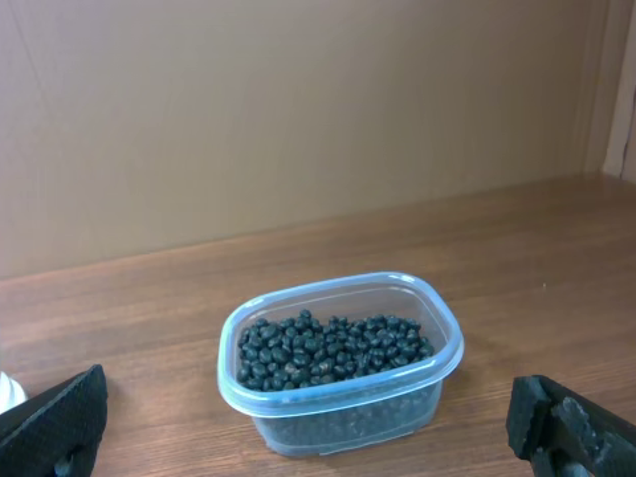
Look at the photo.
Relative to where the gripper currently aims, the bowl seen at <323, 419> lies 0.5 cm right and 13.7 cm down.
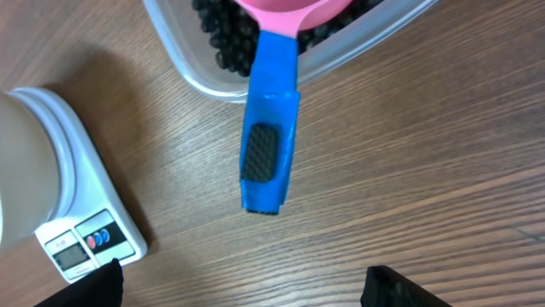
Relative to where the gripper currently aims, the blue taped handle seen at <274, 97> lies 1.2 cm right and 4.2 cm up.
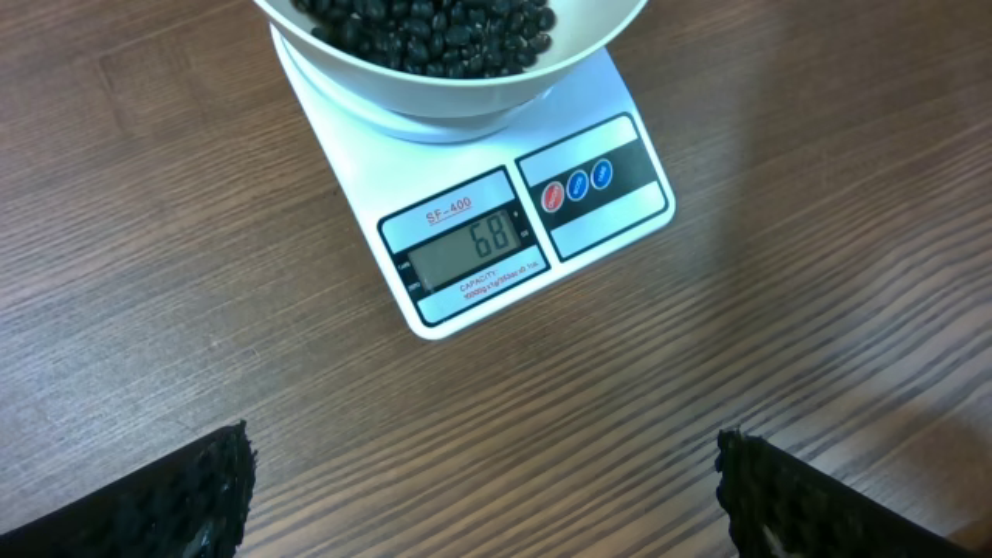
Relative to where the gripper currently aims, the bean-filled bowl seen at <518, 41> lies 0.9 cm right and 7.0 cm up.
